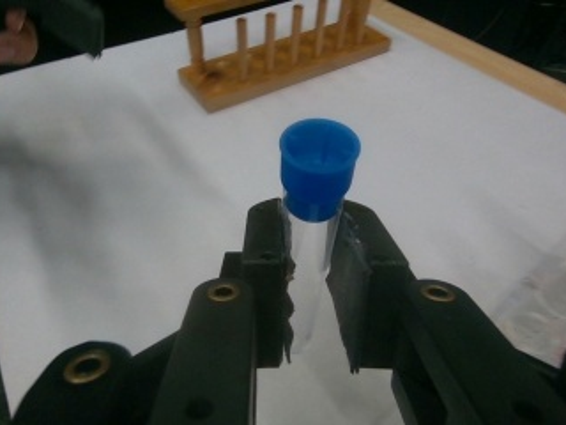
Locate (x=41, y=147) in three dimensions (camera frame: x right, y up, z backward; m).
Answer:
(-0.208, 0.056, -0.322)

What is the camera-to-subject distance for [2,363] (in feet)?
0.672

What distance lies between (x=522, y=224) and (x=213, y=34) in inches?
15.53

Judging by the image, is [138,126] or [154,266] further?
[138,126]

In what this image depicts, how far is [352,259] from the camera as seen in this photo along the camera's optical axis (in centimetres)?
8.4

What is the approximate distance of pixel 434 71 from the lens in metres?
0.429

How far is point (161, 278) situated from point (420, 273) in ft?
0.554

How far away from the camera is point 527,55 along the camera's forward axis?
1.470 metres

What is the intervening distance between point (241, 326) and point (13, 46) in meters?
0.213

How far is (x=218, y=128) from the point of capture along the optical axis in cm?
35.0

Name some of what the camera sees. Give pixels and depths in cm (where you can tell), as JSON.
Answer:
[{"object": "empty wooden tube rack", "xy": [285, 45]}, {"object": "blue-capped tube", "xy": [319, 174], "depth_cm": 6.3}]

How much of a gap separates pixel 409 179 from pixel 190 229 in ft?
0.585

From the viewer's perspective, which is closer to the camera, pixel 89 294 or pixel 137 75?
pixel 89 294

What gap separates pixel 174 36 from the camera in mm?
466

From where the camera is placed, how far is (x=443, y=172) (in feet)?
1.058

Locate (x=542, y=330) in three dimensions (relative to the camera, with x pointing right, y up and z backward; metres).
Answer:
(0.107, -0.049, -0.162)

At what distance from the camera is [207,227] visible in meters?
0.274

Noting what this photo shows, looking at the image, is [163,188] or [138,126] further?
[138,126]
